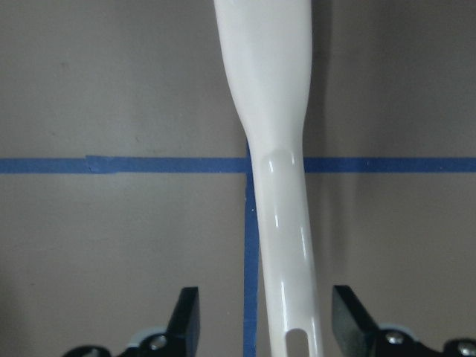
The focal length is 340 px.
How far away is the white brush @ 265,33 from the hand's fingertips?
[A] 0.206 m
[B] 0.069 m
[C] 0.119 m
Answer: [C]
